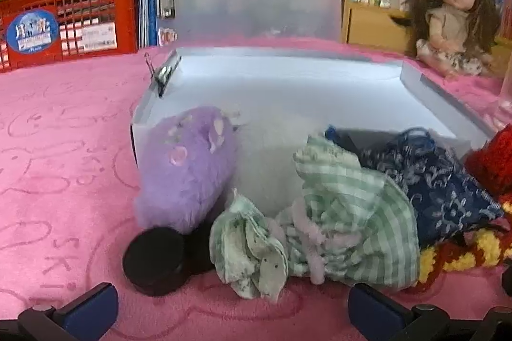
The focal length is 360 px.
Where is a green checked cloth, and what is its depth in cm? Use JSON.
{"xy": [362, 214], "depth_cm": 13.0}
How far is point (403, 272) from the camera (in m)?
0.14
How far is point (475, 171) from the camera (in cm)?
21.6
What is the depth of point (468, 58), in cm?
51.6
